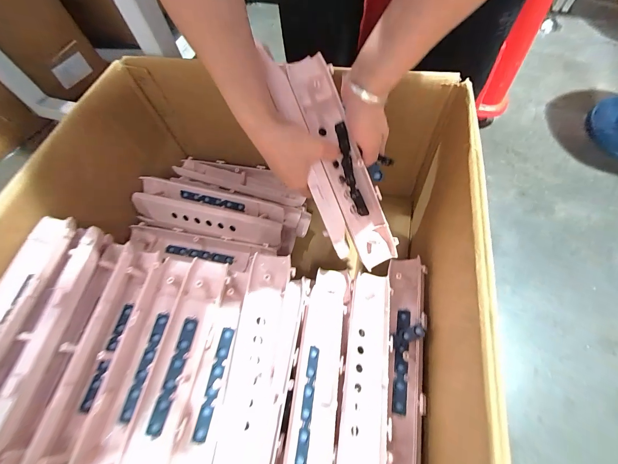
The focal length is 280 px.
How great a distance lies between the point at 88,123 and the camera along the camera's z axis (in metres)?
0.428

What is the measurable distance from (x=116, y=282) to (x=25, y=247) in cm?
11.7

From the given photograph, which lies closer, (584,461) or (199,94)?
(584,461)

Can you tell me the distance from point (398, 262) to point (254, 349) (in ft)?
0.790

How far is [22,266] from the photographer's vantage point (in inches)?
13.96

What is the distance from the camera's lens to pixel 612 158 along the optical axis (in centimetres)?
65.3

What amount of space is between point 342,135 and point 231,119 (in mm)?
460

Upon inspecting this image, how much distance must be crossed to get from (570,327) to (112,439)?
2.322ft

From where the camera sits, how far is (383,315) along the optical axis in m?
0.396

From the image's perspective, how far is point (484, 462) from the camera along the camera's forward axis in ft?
0.708

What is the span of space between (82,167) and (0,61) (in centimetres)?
54.2

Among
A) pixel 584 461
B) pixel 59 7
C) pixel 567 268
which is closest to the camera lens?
pixel 584 461

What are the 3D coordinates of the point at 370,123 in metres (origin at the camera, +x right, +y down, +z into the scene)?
(0.069, -0.121, 0.317)

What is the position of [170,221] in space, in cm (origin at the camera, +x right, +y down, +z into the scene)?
(-24.7, -1.9, 50.5)

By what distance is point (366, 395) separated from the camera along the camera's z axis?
348mm

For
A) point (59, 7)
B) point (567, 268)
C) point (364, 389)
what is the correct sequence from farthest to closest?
point (59, 7)
point (567, 268)
point (364, 389)

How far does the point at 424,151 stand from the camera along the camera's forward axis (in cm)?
48.7

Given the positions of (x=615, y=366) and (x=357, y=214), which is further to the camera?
(x=615, y=366)

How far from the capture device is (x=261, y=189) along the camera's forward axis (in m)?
0.619

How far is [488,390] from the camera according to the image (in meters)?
0.226

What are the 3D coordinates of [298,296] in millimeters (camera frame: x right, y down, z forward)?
(-15, 89, 395)

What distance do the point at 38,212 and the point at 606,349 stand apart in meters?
0.888

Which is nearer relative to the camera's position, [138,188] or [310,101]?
[310,101]
